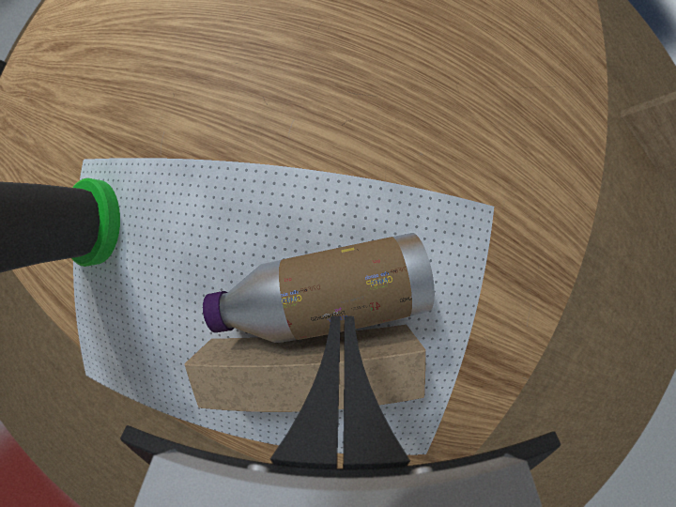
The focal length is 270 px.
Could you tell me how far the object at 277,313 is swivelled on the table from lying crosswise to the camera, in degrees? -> 12
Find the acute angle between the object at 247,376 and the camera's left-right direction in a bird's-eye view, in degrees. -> 5
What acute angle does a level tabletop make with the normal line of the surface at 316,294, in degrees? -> 77
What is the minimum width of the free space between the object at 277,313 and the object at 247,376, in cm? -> 0.8
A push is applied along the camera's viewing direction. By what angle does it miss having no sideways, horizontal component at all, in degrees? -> 5
